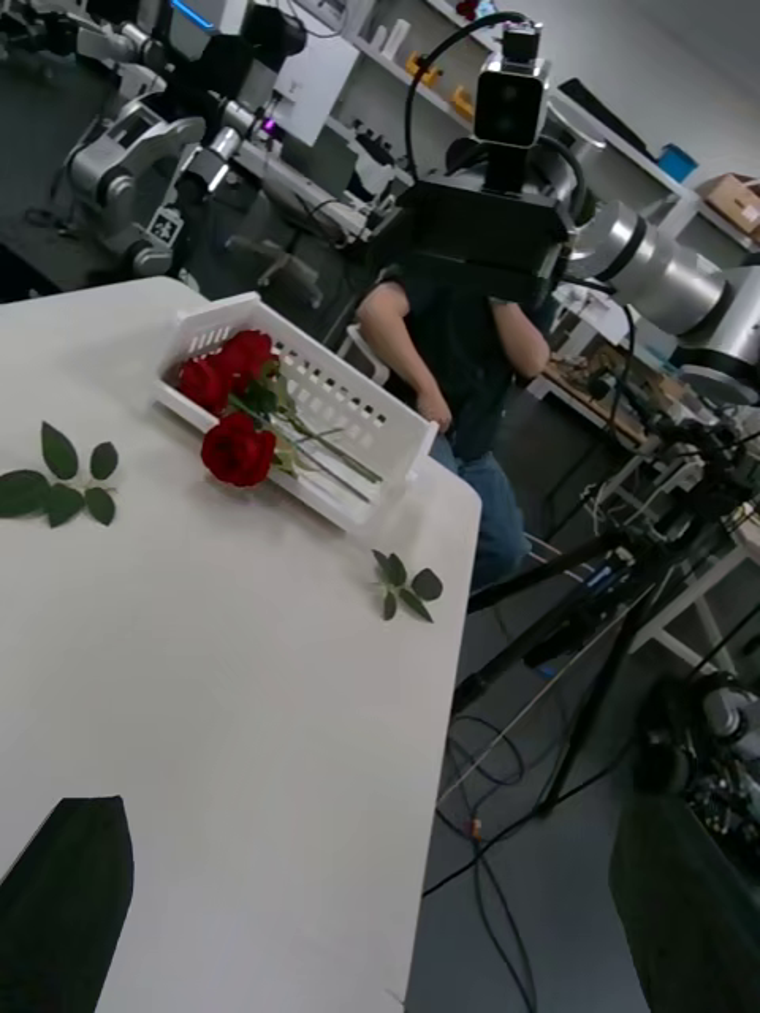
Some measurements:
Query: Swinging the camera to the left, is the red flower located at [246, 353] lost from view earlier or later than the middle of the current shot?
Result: Later.
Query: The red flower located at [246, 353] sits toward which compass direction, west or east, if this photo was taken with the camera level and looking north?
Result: West.
